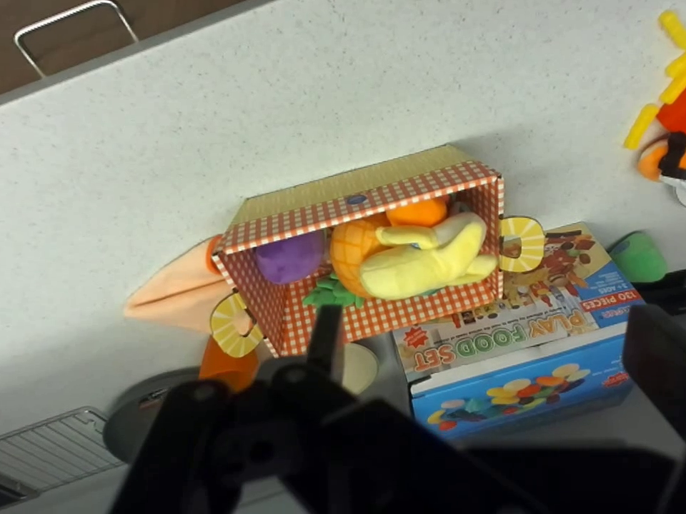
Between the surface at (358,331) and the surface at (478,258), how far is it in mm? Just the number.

175

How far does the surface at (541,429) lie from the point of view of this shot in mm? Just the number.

761

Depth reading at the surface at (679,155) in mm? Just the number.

556

